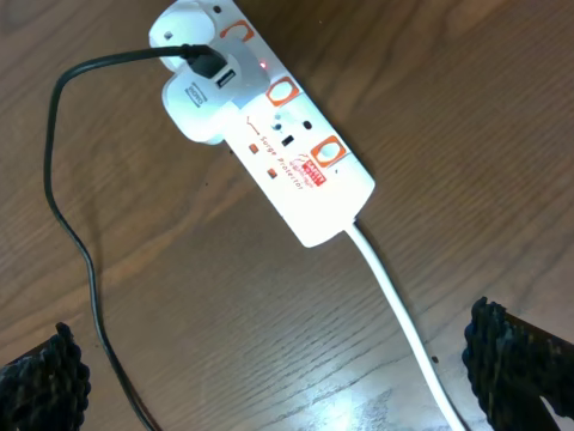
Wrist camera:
(1) which of the surface at (525, 137) and the surface at (44, 93) does the camera see from farther away
Format: JSON
Solution: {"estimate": "surface at (44, 93)"}
(2) Determine the additional camera distance of the surface at (147, 190) over the surface at (495, 186). Use centimetres. Roughly is fine. Format: JSON
Solution: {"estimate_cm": 4}
(3) Looking at this photo, is the surface at (384, 76) farther from the camera than the surface at (28, 226)? Format: JSON
Solution: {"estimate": false}
(4) Let me know whether the surface at (258, 315) is farther from the camera than 68 centimeters. Format: JSON
Solution: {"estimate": false}
